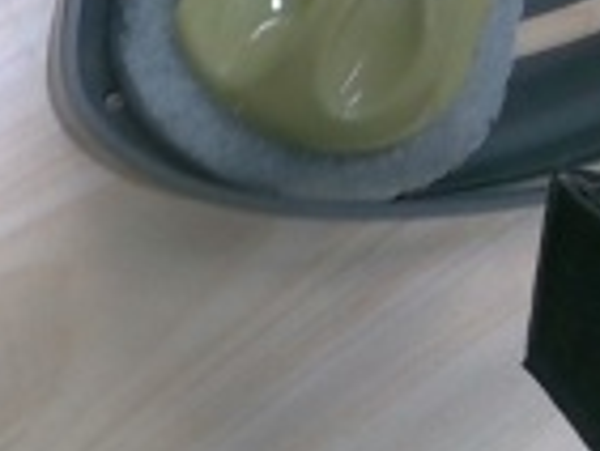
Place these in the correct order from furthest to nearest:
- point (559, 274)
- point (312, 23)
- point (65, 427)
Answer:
point (65, 427)
point (312, 23)
point (559, 274)

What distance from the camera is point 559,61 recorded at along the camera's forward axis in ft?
0.721

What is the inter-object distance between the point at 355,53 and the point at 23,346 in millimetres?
90

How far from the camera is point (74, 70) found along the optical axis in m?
0.147

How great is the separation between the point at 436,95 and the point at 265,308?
61 mm

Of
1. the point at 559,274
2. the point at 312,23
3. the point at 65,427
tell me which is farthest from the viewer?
the point at 65,427

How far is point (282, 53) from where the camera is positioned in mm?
160

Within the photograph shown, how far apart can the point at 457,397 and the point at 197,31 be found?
0.346ft

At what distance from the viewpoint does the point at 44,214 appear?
18.6 cm

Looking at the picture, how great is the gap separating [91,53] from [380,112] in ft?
0.169

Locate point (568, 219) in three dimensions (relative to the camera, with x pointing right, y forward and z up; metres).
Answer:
(0.026, 0.099, 0.001)

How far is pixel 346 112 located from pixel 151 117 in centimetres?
3.6

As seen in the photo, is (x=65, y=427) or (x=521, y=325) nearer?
(x=65, y=427)

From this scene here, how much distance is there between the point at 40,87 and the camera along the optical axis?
0.184 meters

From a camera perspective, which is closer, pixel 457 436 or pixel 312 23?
pixel 312 23

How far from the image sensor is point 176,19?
0.542ft

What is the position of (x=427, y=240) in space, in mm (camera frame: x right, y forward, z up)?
(27, 213, -3)

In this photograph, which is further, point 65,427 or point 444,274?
point 444,274

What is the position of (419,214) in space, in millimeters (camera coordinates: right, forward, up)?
(25, 209, 3)

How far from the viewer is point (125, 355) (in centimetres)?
19.3

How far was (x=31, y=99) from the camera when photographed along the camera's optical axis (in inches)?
7.24

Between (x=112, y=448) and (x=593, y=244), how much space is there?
127 millimetres

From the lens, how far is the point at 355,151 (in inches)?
6.74
